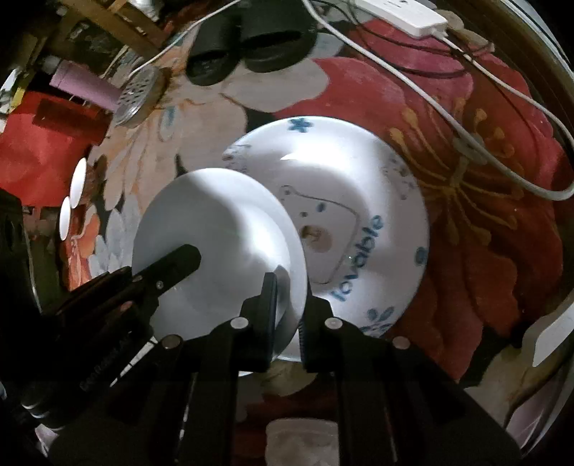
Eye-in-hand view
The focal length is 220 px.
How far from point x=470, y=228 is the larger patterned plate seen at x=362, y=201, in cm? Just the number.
11.8

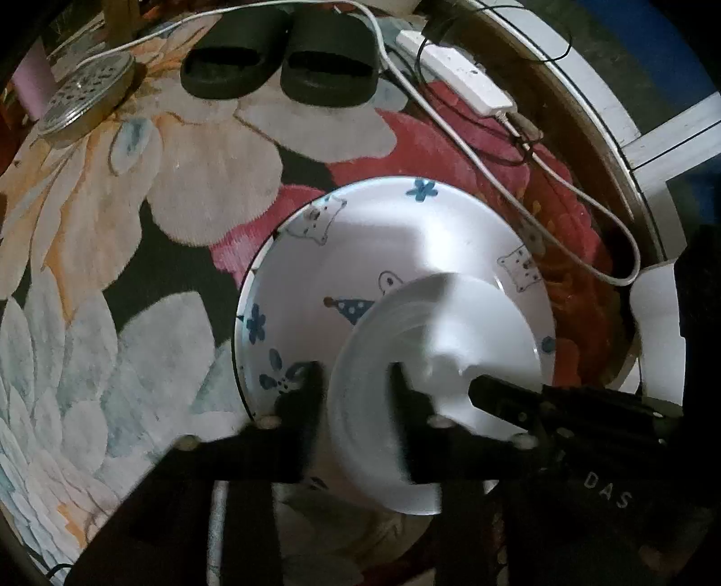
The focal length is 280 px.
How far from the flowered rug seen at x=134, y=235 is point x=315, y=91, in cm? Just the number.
18.6

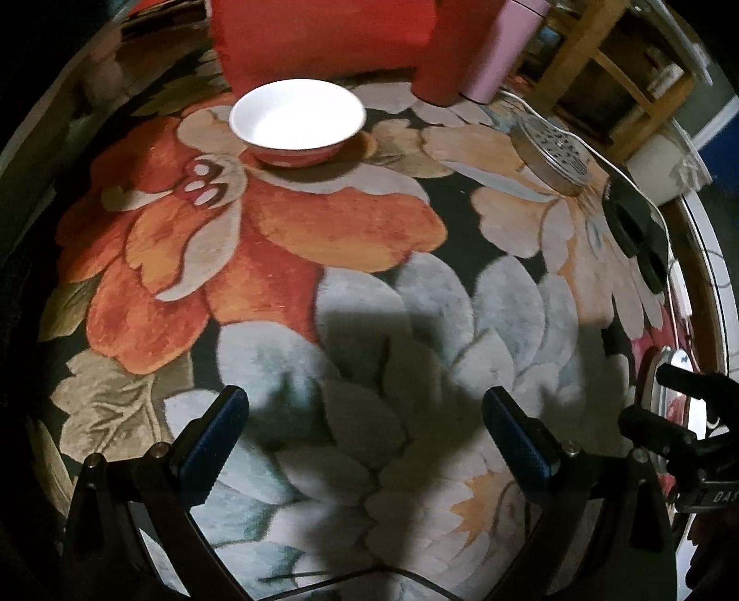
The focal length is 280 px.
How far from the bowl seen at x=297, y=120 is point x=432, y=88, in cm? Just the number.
19.0

